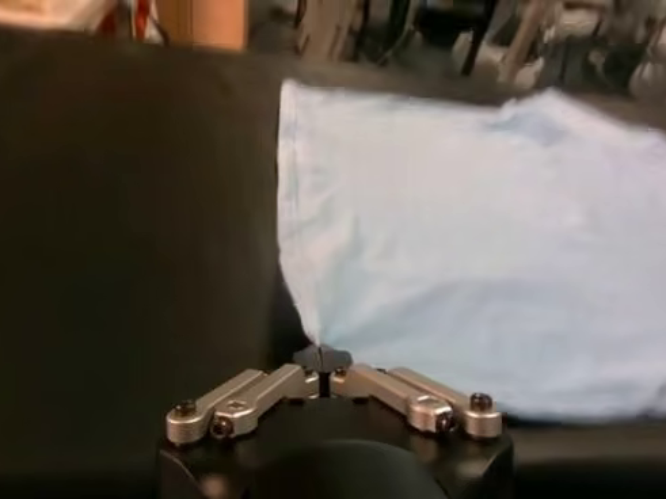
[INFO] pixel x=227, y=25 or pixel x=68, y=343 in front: Pixel x=68, y=343.
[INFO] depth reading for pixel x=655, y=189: 20.8 inches.
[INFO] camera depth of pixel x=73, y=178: 14.1 inches.
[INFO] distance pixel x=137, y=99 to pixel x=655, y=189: 23.3 inches.
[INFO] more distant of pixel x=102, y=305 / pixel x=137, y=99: Pixel x=137, y=99.
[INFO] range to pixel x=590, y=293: 14.7 inches.
